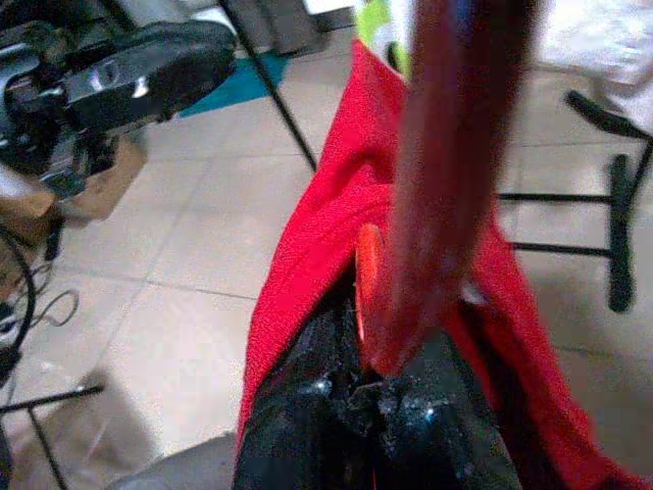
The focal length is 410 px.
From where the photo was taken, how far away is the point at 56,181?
0.548 ft

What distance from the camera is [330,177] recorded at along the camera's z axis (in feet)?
0.421

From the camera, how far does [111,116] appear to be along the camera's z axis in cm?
15.9

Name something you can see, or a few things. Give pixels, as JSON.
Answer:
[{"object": "red hanger", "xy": [459, 153]}]

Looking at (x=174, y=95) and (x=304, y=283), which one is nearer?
(x=304, y=283)

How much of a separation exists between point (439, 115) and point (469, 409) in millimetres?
44

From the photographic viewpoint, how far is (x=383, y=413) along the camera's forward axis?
6.0 cm

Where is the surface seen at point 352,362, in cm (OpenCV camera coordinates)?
(0.4, 1.9, 6.3)

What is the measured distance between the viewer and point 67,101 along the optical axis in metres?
0.150

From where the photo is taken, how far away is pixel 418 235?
7.0 cm

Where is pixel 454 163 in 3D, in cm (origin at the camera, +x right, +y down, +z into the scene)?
(2.0, -1.2, 6.4)

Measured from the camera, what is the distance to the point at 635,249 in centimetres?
82.6

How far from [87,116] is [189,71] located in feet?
0.138

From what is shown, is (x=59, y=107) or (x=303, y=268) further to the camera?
(x=59, y=107)

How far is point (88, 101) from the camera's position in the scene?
0.152 meters

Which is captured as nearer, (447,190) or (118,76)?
(447,190)

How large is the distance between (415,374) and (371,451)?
0.013 m

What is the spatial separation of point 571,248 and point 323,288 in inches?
36.48
